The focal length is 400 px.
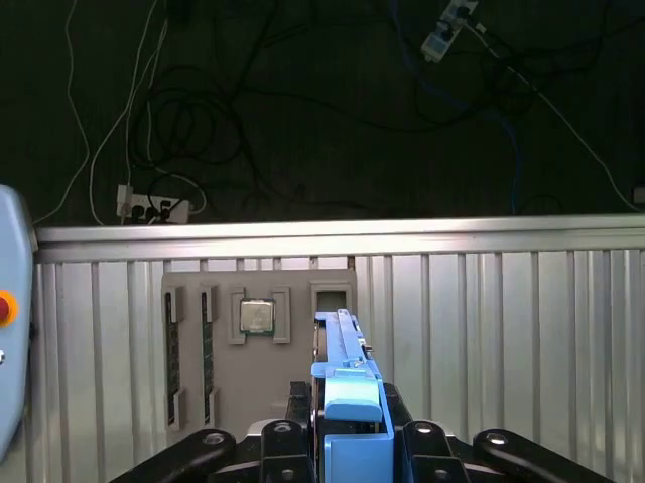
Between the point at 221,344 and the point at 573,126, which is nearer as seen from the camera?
the point at 221,344

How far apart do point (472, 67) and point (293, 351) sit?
1182mm

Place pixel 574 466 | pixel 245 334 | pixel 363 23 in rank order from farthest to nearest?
1. pixel 363 23
2. pixel 245 334
3. pixel 574 466

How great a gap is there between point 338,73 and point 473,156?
49.9 centimetres

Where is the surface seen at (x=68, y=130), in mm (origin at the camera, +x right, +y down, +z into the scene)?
(-806, -370, 1249)

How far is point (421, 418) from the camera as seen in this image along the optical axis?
428mm

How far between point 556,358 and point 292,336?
0.29 m

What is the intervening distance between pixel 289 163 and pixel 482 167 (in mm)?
610

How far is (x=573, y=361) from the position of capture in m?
0.43

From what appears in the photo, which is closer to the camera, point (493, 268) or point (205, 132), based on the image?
point (493, 268)

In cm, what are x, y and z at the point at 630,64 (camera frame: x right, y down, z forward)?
(97.6, -57.8, 125.2)

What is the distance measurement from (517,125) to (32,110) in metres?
1.54

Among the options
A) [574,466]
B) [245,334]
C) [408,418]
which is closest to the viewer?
[574,466]

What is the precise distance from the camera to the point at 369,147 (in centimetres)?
125.0

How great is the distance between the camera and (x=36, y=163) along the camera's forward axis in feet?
4.10

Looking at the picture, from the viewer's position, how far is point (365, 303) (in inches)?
16.86

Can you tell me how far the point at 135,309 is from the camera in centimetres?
42.9

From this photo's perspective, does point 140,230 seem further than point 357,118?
No

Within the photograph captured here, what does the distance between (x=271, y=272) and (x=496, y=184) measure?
1.06m

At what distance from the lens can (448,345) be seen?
429 millimetres

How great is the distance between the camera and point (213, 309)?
1.329 ft

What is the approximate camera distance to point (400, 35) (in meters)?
1.24

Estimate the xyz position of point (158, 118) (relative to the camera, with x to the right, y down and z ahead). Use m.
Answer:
(-0.515, -0.405, 1.245)
